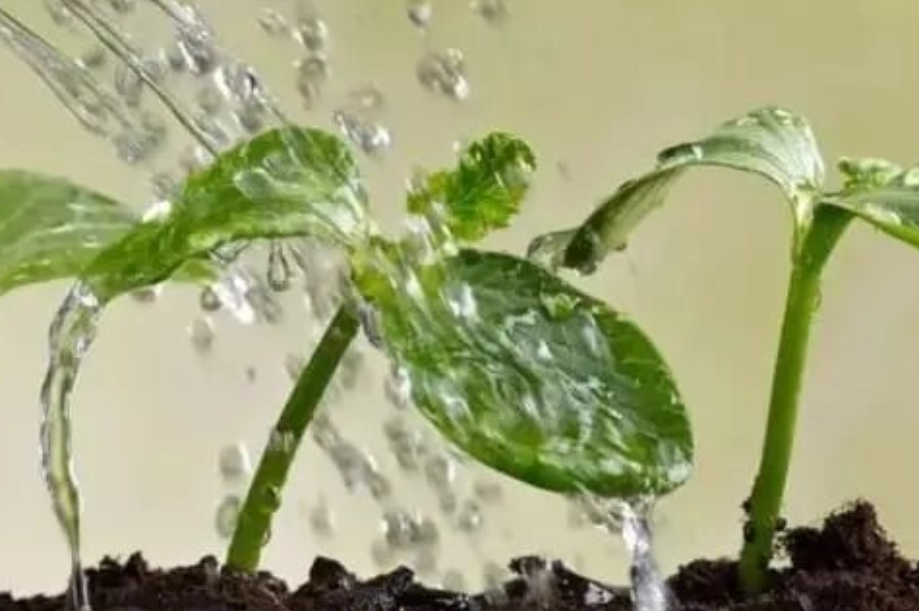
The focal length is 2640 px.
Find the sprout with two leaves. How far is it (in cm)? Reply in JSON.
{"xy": [438, 321], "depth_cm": 29.5}
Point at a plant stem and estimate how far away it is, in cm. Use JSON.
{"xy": [786, 391], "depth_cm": 33.0}
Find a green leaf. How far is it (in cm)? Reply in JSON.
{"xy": [533, 372], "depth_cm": 29.3}
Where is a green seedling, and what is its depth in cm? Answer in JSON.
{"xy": [879, 198], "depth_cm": 32.3}
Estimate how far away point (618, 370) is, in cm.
29.8
